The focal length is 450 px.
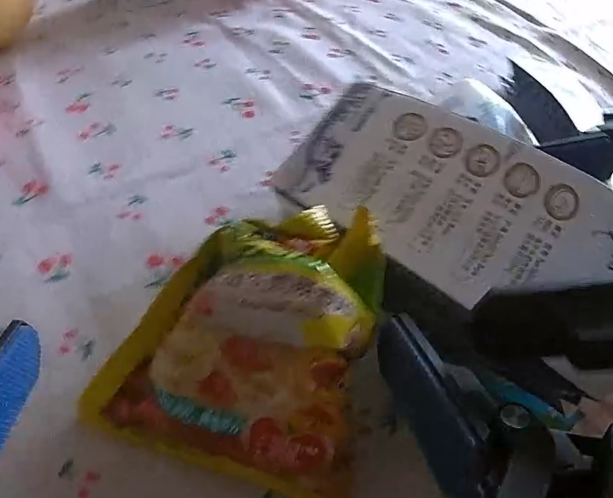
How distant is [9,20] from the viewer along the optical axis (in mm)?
222

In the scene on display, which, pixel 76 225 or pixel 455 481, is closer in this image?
pixel 455 481

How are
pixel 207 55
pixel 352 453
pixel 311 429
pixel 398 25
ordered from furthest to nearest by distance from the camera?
pixel 398 25 → pixel 207 55 → pixel 352 453 → pixel 311 429

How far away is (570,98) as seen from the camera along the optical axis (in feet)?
0.87

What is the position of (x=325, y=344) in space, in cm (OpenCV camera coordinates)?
(0.5, 2.3, 10.8)

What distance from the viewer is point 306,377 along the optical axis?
108mm

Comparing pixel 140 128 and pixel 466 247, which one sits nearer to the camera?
pixel 466 247

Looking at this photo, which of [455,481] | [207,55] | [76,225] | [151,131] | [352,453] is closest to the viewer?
[455,481]

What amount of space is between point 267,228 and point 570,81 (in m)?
0.29

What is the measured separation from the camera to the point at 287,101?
22.3 cm

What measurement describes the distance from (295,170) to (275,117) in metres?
0.07

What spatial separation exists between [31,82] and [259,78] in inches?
5.45

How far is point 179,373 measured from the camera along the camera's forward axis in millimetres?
111

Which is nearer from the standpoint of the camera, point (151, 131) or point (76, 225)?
point (76, 225)

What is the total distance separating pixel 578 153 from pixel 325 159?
0.317 ft

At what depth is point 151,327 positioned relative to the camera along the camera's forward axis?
0.12 metres

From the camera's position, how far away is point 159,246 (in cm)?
16.5

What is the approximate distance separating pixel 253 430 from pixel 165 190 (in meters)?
0.11

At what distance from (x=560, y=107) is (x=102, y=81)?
0.25 m

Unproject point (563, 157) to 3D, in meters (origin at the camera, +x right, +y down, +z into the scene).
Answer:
(0.099, -0.030, 0.148)

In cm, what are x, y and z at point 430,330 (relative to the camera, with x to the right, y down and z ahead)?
(3.5, 2.3, 12.3)

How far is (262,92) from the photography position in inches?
8.90

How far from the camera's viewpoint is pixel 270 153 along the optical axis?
7.87 inches
